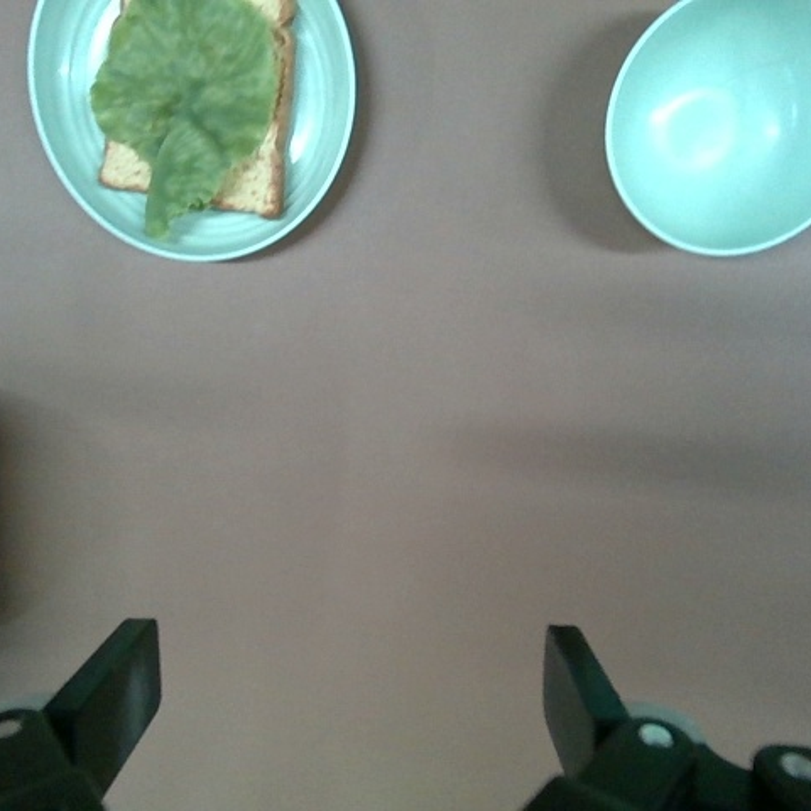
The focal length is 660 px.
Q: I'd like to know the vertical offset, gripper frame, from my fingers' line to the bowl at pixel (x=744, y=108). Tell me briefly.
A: 0.218 meters up in the tool frame.
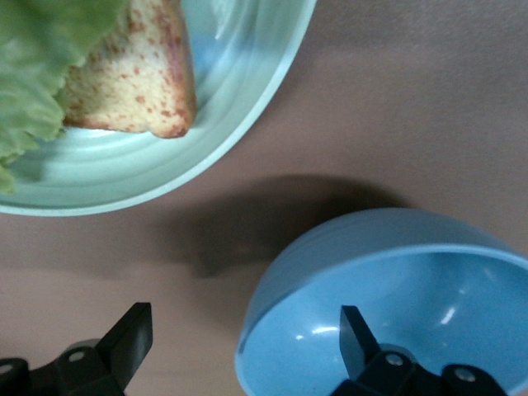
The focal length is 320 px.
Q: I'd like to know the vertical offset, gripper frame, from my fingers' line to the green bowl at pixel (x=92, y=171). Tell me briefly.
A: 0.077 meters up in the tool frame.
